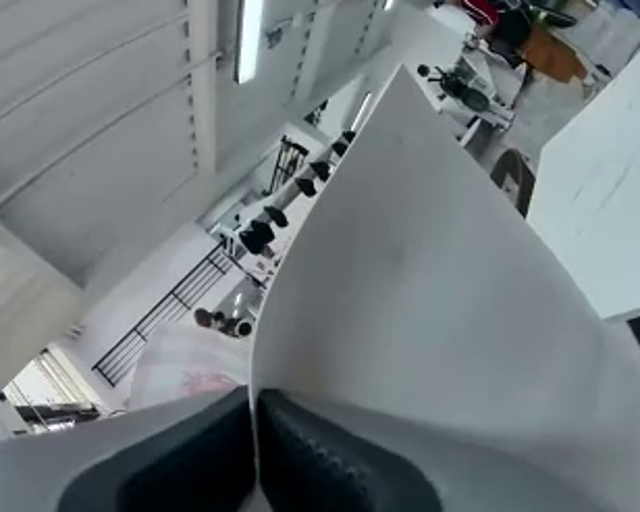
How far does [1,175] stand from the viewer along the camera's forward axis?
127.6 cm

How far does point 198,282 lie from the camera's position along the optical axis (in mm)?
6883

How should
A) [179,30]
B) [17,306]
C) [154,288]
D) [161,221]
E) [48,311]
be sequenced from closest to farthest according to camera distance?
[179,30] < [17,306] < [48,311] < [161,221] < [154,288]

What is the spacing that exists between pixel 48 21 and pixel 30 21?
0.106 metres

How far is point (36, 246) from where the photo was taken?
6.140 feet

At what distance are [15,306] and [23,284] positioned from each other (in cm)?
29.3

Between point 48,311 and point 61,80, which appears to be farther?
point 48,311

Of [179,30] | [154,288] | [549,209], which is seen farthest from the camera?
[154,288]

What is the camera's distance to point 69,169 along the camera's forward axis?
5.791ft

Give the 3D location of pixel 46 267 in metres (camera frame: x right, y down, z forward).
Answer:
(-2.090, 0.123, 1.873)

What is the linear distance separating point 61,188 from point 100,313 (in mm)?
5340

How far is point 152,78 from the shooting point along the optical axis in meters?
1.902

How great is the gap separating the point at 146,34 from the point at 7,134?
1107 mm

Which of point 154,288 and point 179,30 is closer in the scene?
point 179,30

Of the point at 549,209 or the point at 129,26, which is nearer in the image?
the point at 549,209

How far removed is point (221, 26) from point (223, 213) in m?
4.372

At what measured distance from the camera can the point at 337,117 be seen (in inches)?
202.41

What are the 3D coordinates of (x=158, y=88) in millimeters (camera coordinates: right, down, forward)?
(-1209, -1302, 2018)

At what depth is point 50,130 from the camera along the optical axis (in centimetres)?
142.9

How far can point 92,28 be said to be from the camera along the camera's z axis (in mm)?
1227

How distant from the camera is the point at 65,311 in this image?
260.0 cm

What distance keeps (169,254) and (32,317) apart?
4.589m

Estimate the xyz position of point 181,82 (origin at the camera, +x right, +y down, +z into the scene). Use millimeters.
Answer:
(-1098, -1437, 2190)
